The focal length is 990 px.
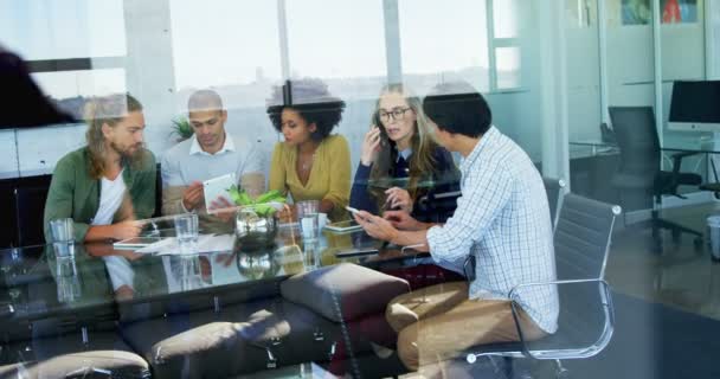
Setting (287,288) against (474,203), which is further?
(287,288)

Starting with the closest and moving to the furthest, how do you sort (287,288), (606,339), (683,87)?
(606,339) → (287,288) → (683,87)

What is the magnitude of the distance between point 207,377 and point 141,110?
1316mm

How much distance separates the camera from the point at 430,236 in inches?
140

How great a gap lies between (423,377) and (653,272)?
8.64 ft

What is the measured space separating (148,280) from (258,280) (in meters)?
0.43

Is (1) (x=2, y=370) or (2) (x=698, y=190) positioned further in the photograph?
(2) (x=698, y=190)

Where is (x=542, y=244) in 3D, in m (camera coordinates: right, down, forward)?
(0.66, 0.20, 3.58)

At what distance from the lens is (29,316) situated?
3750 mm

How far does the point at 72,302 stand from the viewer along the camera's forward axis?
3506 millimetres

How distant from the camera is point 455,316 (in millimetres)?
3811

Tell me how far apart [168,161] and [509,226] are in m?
1.85

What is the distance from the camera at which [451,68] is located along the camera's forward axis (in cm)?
532

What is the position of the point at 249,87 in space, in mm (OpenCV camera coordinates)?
(-536, -496, 4789)

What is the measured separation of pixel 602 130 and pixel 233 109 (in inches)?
101

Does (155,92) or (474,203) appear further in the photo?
(155,92)

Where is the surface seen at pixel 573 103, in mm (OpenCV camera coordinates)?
(1308, -526, 6059)

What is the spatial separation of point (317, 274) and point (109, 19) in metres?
1.56

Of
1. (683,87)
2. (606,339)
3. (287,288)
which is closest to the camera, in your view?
(606,339)

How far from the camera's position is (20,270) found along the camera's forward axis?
3.98 metres

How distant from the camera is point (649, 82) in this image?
6152 mm

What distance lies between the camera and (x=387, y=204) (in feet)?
16.5

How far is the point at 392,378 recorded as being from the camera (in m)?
4.25
